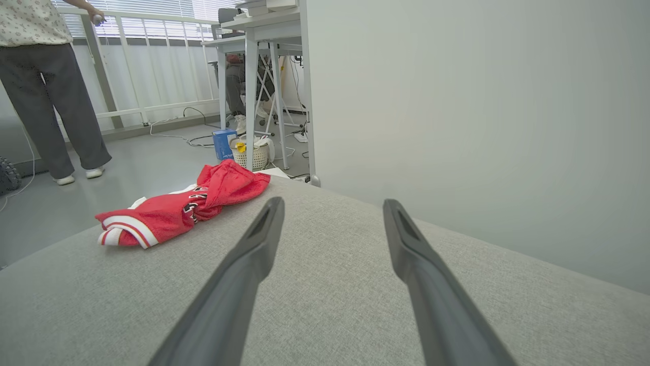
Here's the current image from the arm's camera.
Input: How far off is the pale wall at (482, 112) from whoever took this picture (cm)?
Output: 42.7 cm.
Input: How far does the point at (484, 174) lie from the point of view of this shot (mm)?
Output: 456 mm.
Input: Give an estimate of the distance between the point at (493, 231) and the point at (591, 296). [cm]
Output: 25.5 cm.
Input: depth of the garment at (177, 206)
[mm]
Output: 323 mm.
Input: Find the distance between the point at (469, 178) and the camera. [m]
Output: 0.477 m.
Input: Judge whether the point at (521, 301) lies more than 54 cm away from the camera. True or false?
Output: False.
